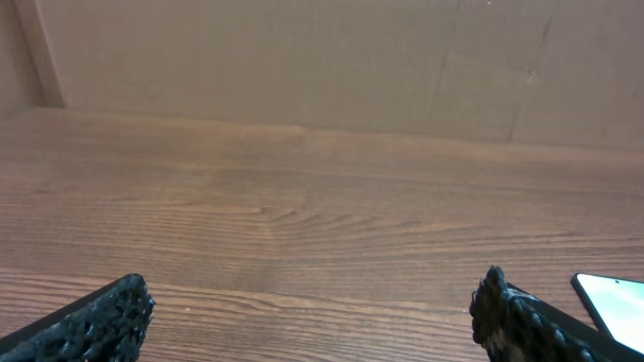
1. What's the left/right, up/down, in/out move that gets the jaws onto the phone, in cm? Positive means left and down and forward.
-26.8, +16.5, +15.3
